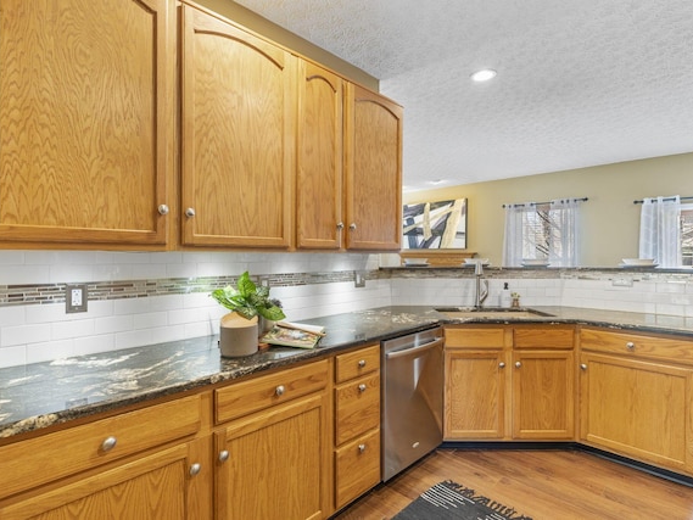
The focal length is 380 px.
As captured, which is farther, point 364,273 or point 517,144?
point 517,144

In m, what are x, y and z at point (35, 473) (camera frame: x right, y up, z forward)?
(-0.79, -0.54, 0.97)

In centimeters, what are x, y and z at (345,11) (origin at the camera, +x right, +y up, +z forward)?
(-1, 125, 194)

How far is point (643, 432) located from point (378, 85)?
2752mm

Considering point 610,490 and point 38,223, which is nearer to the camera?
point 38,223

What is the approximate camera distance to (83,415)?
1.03m

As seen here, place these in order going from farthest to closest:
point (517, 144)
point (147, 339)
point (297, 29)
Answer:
point (517, 144), point (297, 29), point (147, 339)

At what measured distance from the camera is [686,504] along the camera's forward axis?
2030 mm

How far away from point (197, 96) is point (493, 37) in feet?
5.45

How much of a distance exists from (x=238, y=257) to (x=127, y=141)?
2.83 feet

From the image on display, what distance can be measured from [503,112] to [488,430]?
2.52 m

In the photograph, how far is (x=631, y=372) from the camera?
2.31m

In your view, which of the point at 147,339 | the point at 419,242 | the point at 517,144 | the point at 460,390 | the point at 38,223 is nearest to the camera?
the point at 38,223

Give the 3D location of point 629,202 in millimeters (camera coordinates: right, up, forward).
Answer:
(3592, 728, 4948)

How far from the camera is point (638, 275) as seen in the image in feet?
9.16

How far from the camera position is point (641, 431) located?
2291mm

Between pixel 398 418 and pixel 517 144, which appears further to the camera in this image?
pixel 517 144

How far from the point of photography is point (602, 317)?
2.57 m

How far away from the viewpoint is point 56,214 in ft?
3.90

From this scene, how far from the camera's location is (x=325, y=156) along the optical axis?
2.06 meters

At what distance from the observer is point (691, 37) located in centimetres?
216

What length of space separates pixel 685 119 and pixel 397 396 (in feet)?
11.6

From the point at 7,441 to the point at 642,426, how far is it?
2954mm
